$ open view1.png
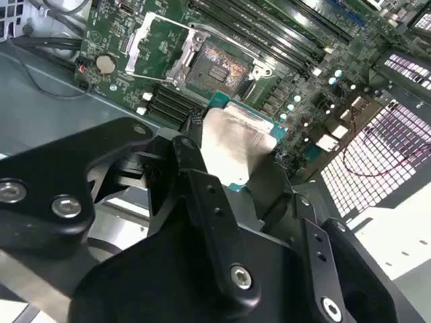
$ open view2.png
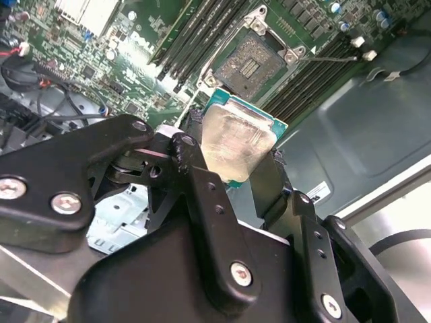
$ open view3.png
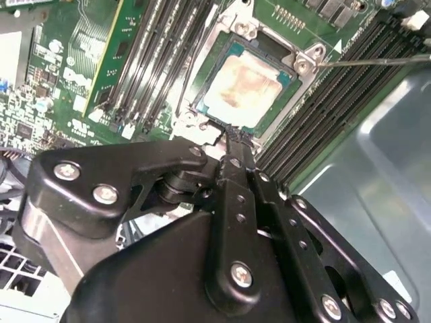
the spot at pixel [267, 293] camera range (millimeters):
69
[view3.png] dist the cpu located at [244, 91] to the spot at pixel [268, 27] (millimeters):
41
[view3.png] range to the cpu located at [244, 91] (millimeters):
179
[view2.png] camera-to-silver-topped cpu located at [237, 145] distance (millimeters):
147
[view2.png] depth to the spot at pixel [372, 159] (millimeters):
211
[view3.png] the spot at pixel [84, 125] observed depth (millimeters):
206
